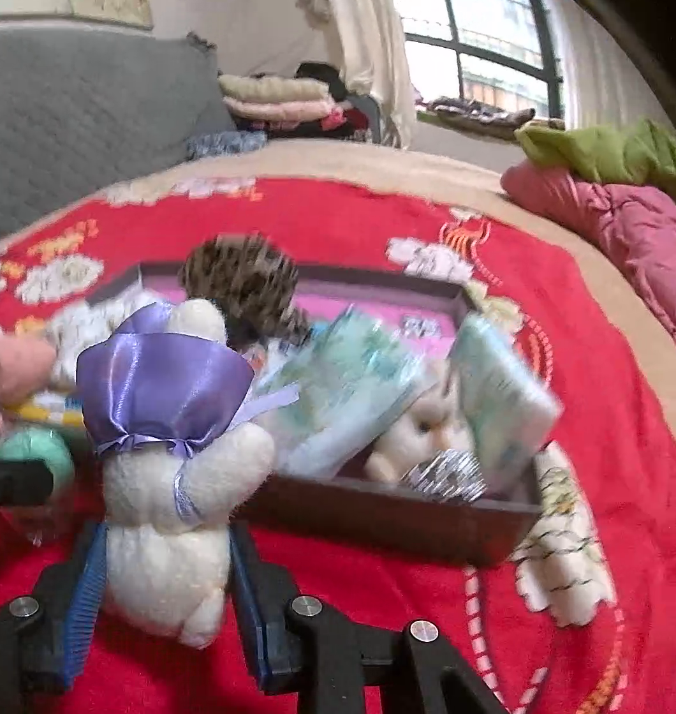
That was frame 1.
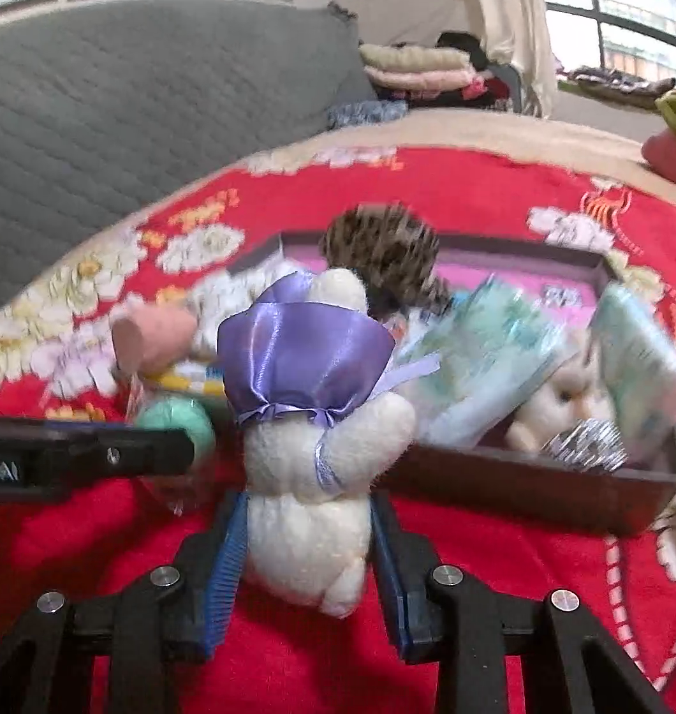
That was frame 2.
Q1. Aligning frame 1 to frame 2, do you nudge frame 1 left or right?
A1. right

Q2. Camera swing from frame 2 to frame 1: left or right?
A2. right

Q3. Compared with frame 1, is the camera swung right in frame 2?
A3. no

